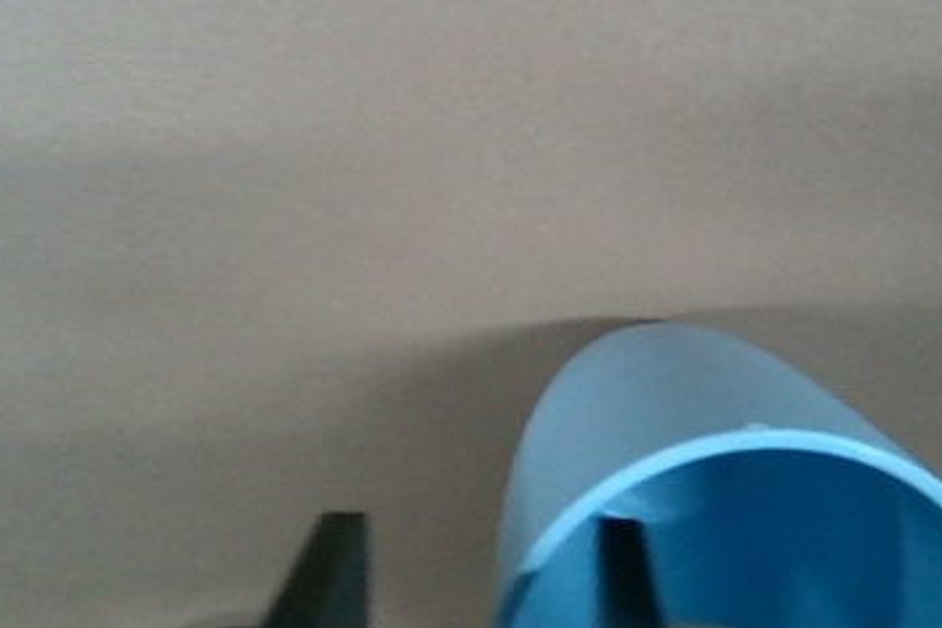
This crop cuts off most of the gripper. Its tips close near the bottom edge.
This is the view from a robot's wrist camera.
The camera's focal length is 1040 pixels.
**Would the gripper have to move left or right to meet the blue cup at x=749, y=602?
[A] left
[B] right**
B

**For this image, determine the depth of the blue cup at x=749, y=602.
[A] 0.15 meters
[B] 0.21 meters**
B

